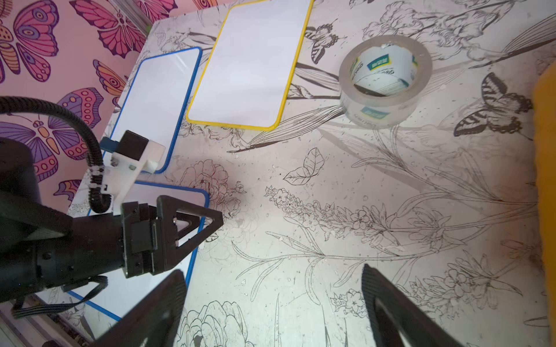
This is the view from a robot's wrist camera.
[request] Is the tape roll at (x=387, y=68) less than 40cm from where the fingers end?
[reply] yes
